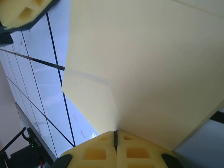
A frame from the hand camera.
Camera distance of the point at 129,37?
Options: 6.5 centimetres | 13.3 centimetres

6.5 centimetres

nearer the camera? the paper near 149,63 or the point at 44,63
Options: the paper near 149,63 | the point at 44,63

the paper near 149,63

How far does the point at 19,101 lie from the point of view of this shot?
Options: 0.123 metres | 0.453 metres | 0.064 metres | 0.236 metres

0.453 metres

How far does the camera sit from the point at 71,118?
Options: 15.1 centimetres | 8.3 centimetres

15.1 centimetres

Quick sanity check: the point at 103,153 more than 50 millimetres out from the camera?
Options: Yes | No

Yes

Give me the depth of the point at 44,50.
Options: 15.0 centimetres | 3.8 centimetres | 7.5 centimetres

15.0 centimetres

